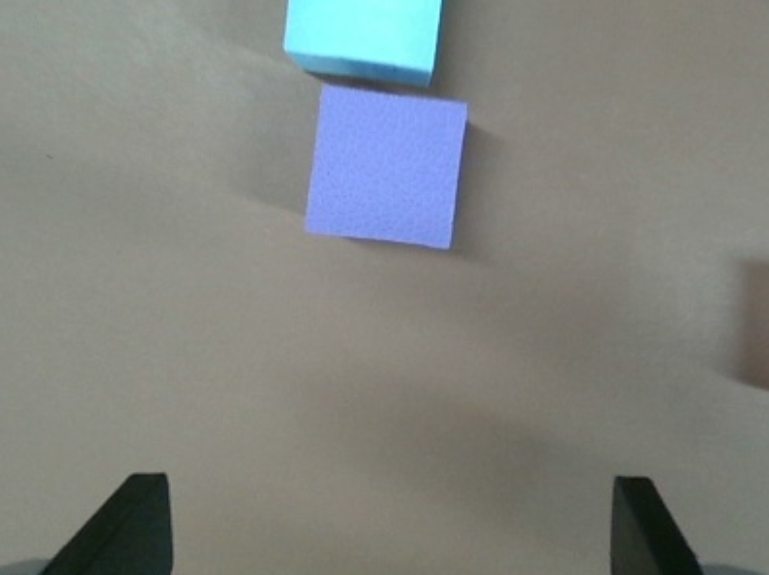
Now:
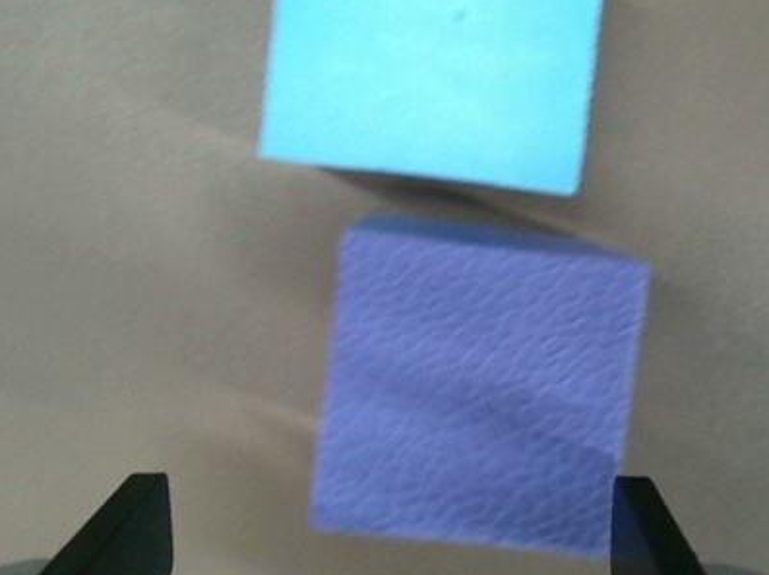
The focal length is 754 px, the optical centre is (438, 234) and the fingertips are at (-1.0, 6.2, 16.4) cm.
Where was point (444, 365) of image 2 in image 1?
[369, 151]
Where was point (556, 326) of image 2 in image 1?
[422, 133]
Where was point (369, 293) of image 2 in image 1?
[333, 116]
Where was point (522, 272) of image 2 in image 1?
[406, 106]
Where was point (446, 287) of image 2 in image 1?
[370, 113]
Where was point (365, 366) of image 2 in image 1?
[332, 153]
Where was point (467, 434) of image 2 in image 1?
[381, 186]
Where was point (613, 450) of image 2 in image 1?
[451, 193]
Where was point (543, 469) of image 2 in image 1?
[417, 203]
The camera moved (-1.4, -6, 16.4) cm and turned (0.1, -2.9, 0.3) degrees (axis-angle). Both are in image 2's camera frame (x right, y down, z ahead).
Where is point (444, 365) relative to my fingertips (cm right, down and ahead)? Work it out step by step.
Same point in image 1: (369, 151)
Lens distortion: small
Corrected for the turn = (369, 151) rotated by (-0.1, 2.9, -0.3) degrees = (407, 153)
Disparity in y = 153 - 365 = -212 px
Pixels from centre = 153 - 234 = -81 px
Depth = (focal length * move down - pixels from centre * move ahead) / disparity = (754 * (-6) - (-81) * 16.4) / (-212) = (-4524 - (-1328.4)) / (-212) = -3195.6 / (-212) = 15.1 cm
Right of the camera = (x - centre x) * depth / focal length = (444 - 438) * 15.1 / 754 = 0.1 cm
Down from the camera = (y - centre y) * depth / focal length = (365 - 234) * 15.1 / 754 = 2.6 cm
From the fingertips = (right, down, depth) - fingertips = (0.1, 2.6, 15.1) - (-1.0, 6.2, 16.4) = (1.1, -3.6, -1.3) cm
Would closing now pinch that exact spot? no
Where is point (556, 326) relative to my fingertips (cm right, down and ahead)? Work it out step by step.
Same point in image 1: (422, 133)
Lens distortion: small
Corrected for the turn = (422, 133) rotated by (-0.1, 2.9, -0.3) degrees = (460, 134)
Disparity in y = 134 - 326 = -192 px
Pixels from centre = 134 - 234 = -100 px
Depth = (focal length * move down - pixels from centre * move ahead) / disparity = (754 * (-6) - (-100) * 16.4) / (-192) = (-4524 - (-1640)) / (-192) = -2884 / (-192) = 15.0 cm
Right of the camera = (x - centre x) * depth / focal length = (556 - 438) * 15.0 / 754 = 2.3 cm
Down from the camera = (y - centre y) * depth / focal length = (326 - 234) * 15.0 / 754 = 1.8 cm
From the fingertips = (right, down, depth) - fingertips = (2.3, 1.8, 15.0) - (-1.0, 6.2, 16.4) = (3.3, -4.4, -1.4) cm
Would closing now pinch that exact spot? no
